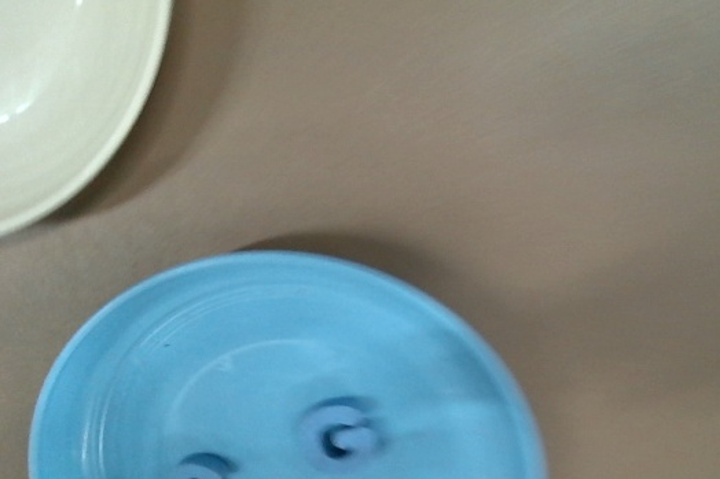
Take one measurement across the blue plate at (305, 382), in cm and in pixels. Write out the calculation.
Physical size ≈ 19.2 cm
Edge pixels: (30, 444), (539, 444)
Size in pixels = 539 − 30 = 509 px
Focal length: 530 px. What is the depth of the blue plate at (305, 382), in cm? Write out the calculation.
Distance = focal length × physical size / size in pixels = 530 × 19.2 / 509 = 20.0 cm
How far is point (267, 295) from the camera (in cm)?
20.2
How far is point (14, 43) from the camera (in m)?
0.18
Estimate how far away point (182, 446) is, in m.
0.23
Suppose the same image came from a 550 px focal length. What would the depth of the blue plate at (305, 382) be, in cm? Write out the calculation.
Distance = focal length × physical size / size in pixels = 550 × 19.2 / 509 = 20.7 cm
